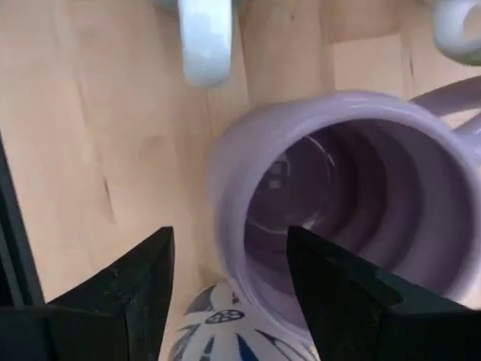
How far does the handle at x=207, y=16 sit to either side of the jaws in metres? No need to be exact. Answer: 0.01 meters left
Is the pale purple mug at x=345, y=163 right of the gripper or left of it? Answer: right
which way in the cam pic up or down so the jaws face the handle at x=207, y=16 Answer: up
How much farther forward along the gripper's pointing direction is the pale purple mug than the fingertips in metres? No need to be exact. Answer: 0.08 meters
